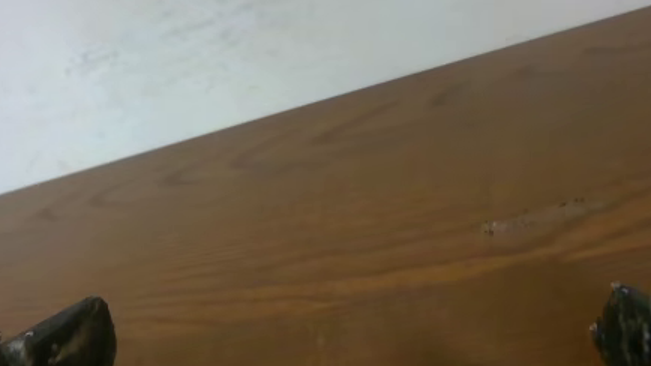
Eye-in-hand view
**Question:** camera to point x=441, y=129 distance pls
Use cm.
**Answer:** 47.2

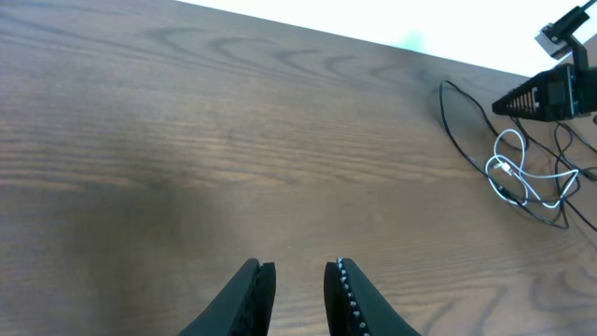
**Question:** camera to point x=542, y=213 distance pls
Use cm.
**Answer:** 58.3

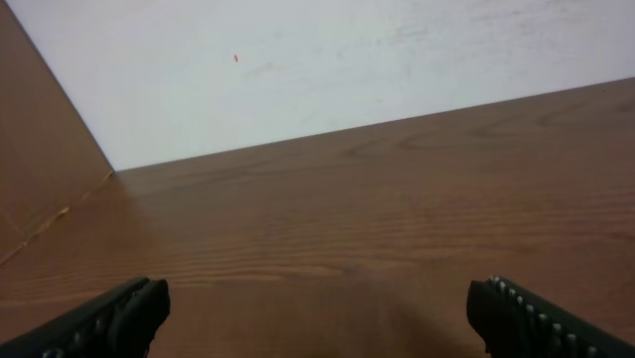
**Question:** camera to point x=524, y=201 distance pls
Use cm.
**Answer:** 34.9

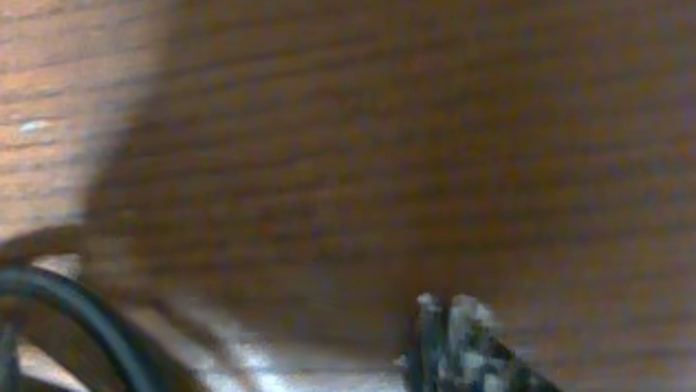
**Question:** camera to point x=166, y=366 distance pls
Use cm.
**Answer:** 11.1

